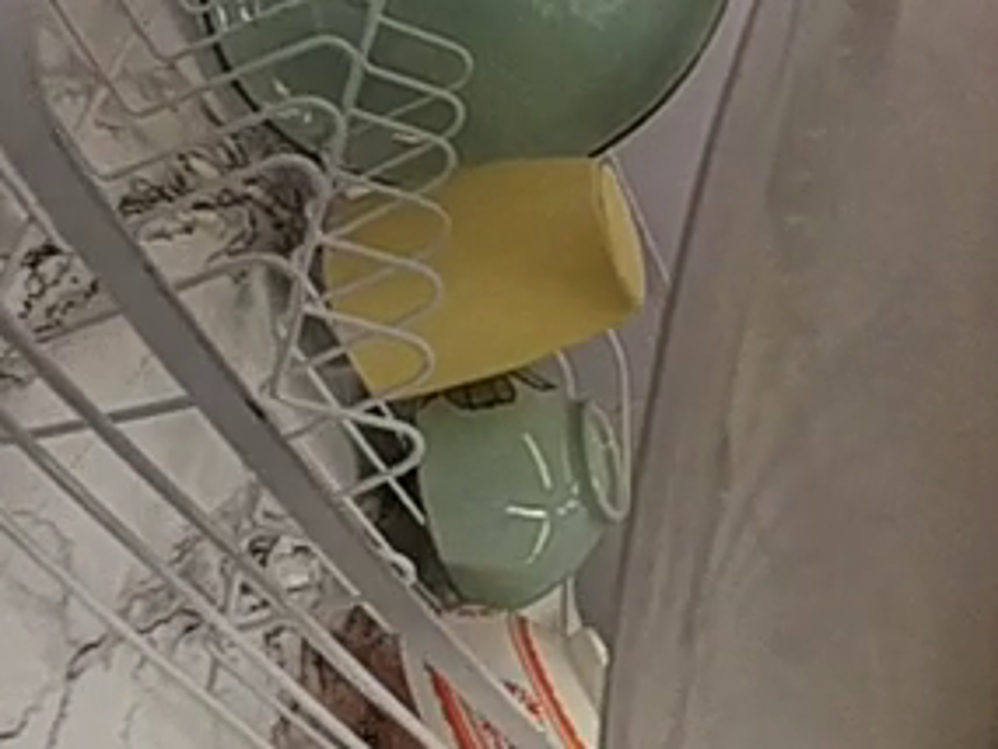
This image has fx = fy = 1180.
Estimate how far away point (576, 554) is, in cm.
47.7
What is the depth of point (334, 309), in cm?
41.3
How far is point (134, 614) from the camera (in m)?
0.29
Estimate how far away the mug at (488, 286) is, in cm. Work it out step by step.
Physical size ≈ 7.3 cm
Endpoints: (459, 172), (510, 369)
Size in pixels = √((510 - 459)² + (369 - 172)²) = 203 px
Depth = focal length × physical size / size in pixels = 1180 × 7.3 / 203 = 42.4 cm
